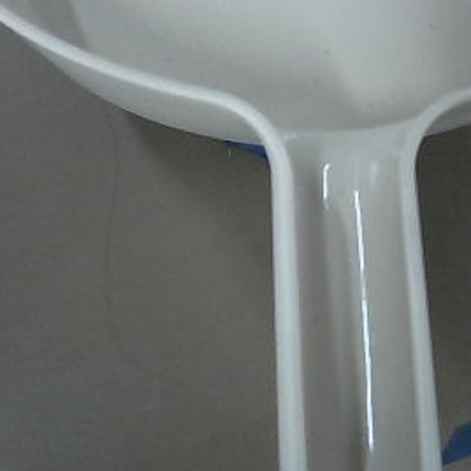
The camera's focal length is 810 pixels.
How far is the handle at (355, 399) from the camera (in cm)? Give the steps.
Actual span ≈ 2.8 cm
Edges: (280, 404), (434, 394)
Span in pixels = √((434 − 280)² + (404 − 394)²) = 154 px
Distance = focal length × actual span ÷ span in pixels = 810 × 2.8 ÷ 154 = 14.7 cm
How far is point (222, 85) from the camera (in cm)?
23.1
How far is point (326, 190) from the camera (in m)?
0.170
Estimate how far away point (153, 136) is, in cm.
27.7
